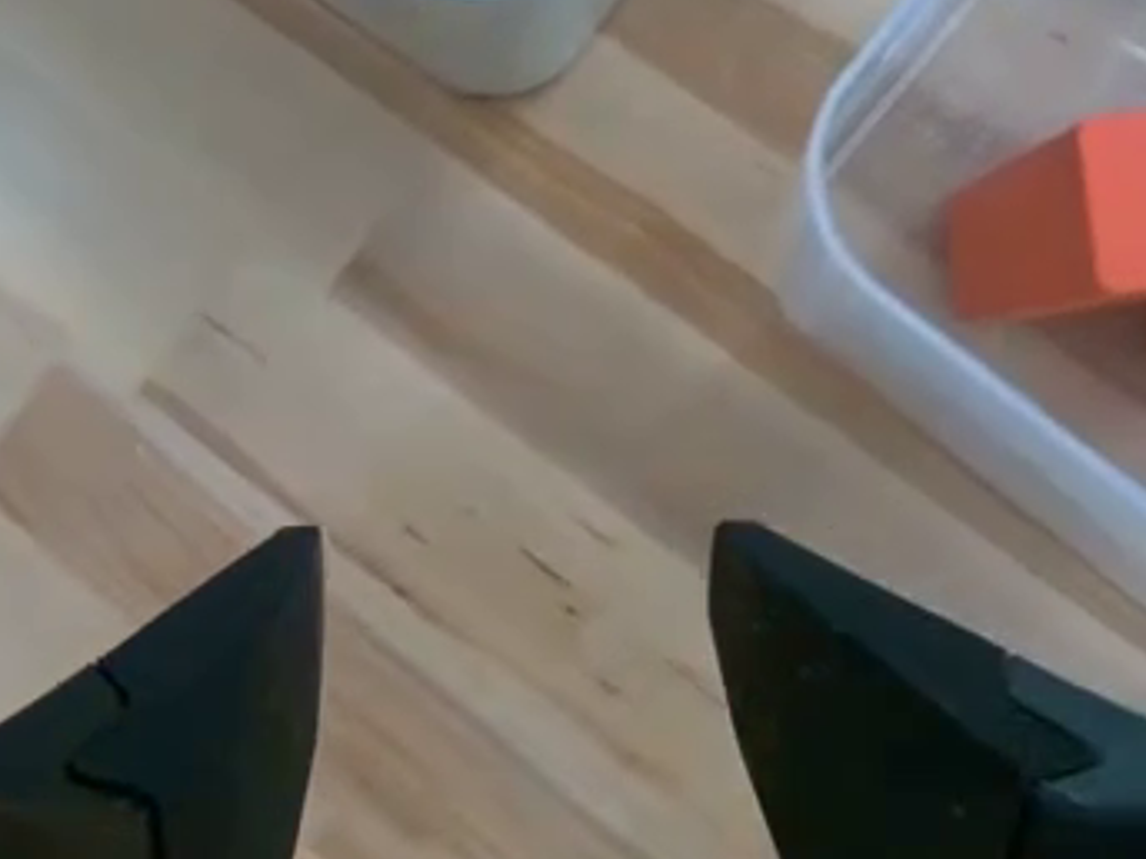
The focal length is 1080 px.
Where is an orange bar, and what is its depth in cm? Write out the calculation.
Location: (1127, 214)
Edges: (1093, 117), (1126, 297)
Apparent size = sqrt((1126 - 1093)**2 + (297 - 117)**2) = 183 px
True size ~ 3.1 cm
Distance from the camera = focal length * true size / apparent size = 1080 * 3.1 / 183 = 18.3 cm
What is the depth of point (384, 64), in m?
0.26
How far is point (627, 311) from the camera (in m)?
0.25
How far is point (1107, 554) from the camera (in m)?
0.23
